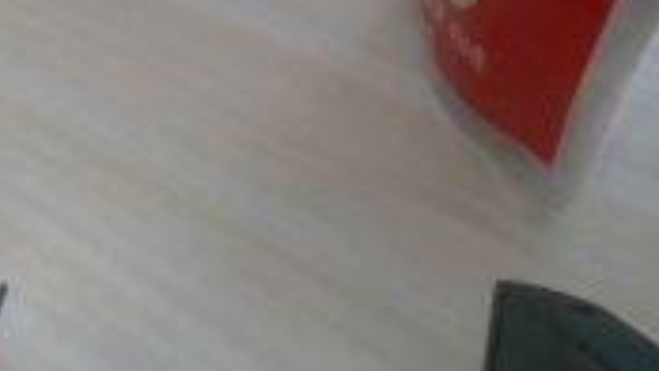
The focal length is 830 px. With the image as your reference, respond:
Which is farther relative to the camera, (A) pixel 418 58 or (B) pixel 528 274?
(A) pixel 418 58

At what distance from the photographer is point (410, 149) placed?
0.198m

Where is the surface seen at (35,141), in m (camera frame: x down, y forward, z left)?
(-0.011, 0.189, 0.070)

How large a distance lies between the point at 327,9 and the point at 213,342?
0.352ft

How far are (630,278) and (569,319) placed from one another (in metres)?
0.094

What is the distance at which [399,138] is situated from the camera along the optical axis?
200 millimetres

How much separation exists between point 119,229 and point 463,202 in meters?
0.075

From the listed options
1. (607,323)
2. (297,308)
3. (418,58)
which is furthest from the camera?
(418,58)

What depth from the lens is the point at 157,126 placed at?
0.196 m

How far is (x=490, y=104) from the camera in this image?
0.623 feet

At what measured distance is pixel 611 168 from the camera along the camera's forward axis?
19.9cm

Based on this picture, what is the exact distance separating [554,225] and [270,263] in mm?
61

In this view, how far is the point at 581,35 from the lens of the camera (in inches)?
6.34

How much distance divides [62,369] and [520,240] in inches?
3.87

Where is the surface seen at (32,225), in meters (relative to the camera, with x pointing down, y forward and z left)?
(0.008, 0.173, 0.065)

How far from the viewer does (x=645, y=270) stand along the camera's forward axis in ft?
0.593

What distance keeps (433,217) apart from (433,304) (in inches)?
0.89

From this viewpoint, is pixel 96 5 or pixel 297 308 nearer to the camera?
pixel 297 308

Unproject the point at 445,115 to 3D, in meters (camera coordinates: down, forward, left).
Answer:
(-0.016, 0.206, -0.026)

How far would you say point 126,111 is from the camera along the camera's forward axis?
19.9 centimetres

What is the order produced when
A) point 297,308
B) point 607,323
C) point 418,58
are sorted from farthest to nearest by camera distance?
point 418,58 → point 297,308 → point 607,323

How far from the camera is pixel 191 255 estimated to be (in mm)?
172

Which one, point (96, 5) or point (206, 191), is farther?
point (96, 5)
